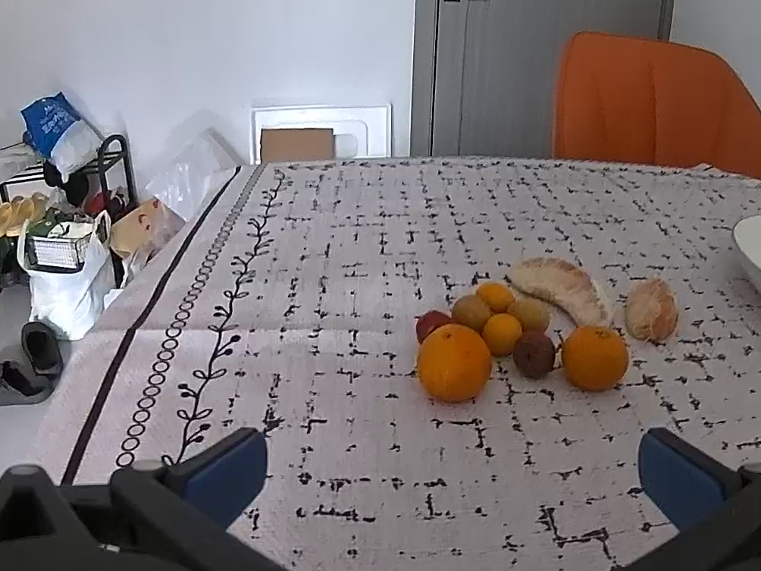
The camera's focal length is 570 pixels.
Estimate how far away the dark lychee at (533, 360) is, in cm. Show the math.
Actual size ~ 2.8 cm
Endpoints: (531, 379), (538, 331)
Size in the image = sqrt((538 - 531)**2 + (379 - 331)**2) = 49 px
Depth = focal length * actual size / size in the image = 570 * 2.8 / 49 = 32.6 cm
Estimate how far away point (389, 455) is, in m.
0.271
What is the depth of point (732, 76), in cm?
95.6
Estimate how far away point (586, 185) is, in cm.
61.6
